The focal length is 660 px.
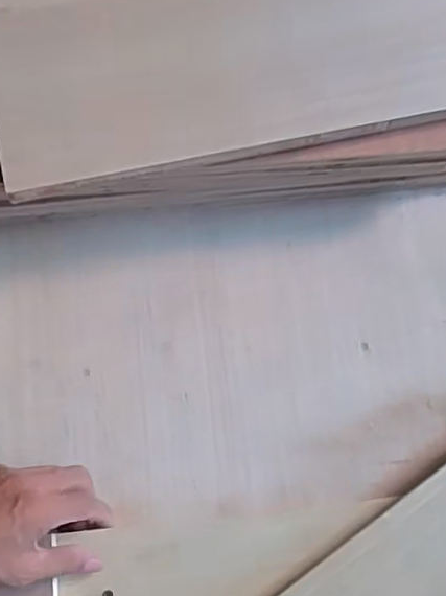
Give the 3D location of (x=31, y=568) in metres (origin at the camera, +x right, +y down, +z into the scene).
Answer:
(-0.151, 0.215, 0.500)

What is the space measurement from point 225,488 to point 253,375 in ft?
0.387

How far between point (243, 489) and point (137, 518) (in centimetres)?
9.9

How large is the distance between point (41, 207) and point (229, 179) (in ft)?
0.606

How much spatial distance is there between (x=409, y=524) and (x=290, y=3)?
1.614ft

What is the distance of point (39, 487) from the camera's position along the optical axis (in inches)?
20.44

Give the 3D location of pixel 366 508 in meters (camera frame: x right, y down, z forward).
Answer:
(0.128, 0.190, 0.573)

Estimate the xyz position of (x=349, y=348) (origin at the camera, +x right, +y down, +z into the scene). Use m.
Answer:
(0.124, 0.053, 0.649)

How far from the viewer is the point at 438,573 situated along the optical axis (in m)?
0.544

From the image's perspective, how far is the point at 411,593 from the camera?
1.757 ft

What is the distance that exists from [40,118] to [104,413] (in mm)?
281

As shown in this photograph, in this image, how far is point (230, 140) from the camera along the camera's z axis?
0.618 metres

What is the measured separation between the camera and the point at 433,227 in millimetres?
689

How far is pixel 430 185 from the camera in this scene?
0.709 m

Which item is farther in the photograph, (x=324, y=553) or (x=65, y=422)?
(x=65, y=422)

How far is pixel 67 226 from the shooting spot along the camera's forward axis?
2.272 feet

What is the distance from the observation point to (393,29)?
666 mm

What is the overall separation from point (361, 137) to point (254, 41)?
0.435 feet

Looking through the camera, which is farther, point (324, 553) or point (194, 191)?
point (194, 191)

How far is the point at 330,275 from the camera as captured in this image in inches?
26.10
